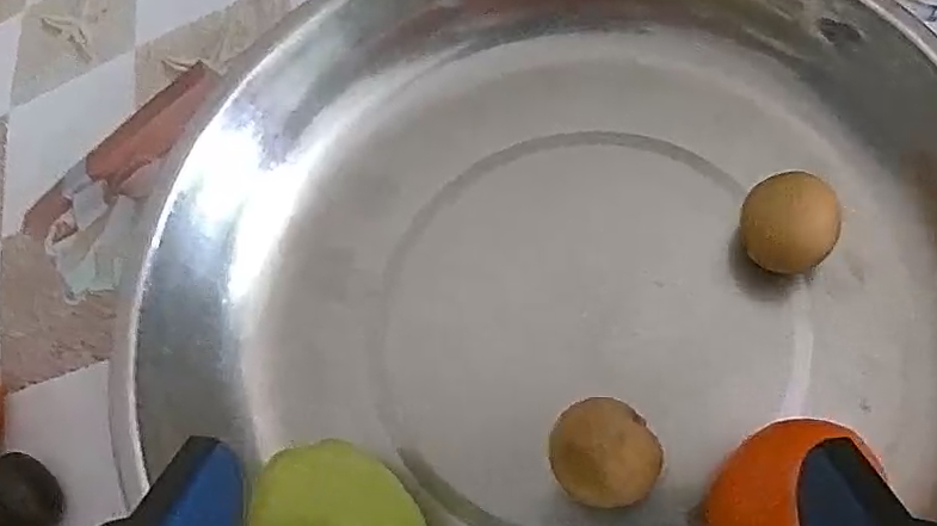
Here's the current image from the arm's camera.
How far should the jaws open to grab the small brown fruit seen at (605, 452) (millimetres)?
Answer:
25 mm
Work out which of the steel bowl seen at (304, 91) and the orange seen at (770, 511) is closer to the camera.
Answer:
the orange
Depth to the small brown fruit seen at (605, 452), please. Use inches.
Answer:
5.8 in
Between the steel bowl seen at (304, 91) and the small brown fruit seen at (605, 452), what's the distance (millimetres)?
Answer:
129 mm
